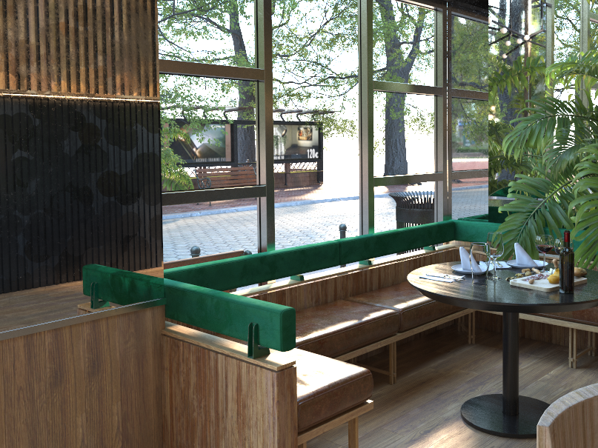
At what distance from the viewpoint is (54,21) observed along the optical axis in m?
2.63

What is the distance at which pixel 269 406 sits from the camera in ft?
8.54

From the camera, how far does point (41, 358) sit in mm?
2730

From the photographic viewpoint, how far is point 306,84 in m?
4.24

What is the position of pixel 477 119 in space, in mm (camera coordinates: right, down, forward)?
(1424, -832, 5124)

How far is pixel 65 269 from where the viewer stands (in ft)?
9.08

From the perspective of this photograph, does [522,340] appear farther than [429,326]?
Yes

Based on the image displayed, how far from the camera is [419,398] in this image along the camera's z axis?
384 cm

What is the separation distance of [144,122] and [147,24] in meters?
0.43

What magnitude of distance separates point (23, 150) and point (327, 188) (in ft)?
7.34

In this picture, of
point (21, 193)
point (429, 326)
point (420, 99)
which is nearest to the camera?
point (21, 193)

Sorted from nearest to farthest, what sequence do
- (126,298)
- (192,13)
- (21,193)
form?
1. (21,193)
2. (126,298)
3. (192,13)

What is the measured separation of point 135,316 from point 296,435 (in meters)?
0.90

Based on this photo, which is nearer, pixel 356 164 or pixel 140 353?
pixel 140 353

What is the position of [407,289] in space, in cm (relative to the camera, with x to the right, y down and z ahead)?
(74, 45, 450)

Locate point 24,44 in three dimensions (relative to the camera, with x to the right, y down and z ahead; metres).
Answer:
(-1.06, -0.69, 2.56)

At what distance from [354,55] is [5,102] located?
2.61 metres

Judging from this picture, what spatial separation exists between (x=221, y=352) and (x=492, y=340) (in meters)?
2.74

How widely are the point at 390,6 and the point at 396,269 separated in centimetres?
196

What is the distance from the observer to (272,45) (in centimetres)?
401

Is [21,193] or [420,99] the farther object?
[420,99]

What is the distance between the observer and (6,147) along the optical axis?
2.56 metres

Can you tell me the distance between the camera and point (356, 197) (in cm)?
468
